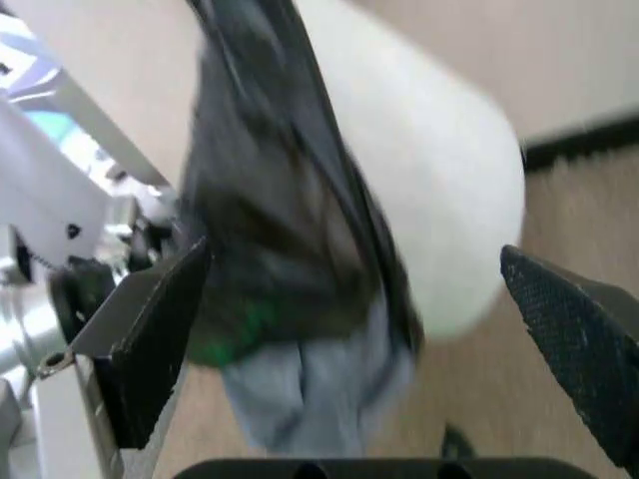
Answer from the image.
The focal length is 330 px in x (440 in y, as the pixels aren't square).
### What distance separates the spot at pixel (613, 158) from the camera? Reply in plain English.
Along the camera's viewing axis, the spot at pixel (613, 158) is 480 mm out.

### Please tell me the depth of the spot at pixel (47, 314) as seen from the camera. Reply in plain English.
The picture puts the spot at pixel (47, 314) at a depth of 280 mm.

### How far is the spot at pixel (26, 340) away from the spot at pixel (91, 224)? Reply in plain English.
Taking depth into account, the spot at pixel (26, 340) and the spot at pixel (91, 224) are 1157 mm apart.

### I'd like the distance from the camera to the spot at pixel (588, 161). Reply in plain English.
The z-distance from the camera to the spot at pixel (588, 161) is 499 mm.

